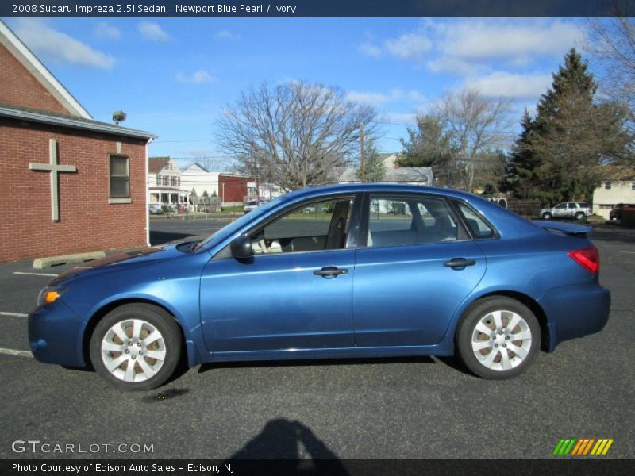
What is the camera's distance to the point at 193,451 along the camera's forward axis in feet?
9.16

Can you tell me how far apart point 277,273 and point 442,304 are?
1.33m

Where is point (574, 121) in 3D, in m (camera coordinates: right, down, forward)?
(13.51, -6.12, 24.25)

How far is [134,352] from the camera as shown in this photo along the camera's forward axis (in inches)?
141

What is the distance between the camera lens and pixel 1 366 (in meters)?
4.15

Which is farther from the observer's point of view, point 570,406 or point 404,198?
point 404,198

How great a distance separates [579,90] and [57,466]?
32.9 metres

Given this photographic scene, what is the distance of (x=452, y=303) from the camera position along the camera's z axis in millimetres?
3662

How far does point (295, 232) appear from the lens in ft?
15.0

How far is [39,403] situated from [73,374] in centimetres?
57

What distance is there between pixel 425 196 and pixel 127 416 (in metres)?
2.91

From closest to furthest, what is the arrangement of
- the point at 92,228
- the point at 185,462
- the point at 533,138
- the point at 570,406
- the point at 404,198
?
the point at 185,462
the point at 570,406
the point at 404,198
the point at 92,228
the point at 533,138

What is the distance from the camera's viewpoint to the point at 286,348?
3654mm

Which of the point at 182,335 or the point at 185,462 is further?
the point at 182,335

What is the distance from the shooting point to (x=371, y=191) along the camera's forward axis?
13.1 feet

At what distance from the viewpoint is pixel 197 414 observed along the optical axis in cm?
323

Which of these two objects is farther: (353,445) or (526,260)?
(526,260)

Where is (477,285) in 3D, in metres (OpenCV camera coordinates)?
(1.28, 0.38, 3.68)

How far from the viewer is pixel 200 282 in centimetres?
358

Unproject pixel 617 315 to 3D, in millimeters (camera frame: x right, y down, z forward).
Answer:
(3848, 991, 5902)

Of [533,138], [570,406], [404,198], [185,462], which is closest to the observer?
[185,462]

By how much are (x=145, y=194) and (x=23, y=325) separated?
9.85m

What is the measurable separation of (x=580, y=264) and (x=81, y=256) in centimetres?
1076
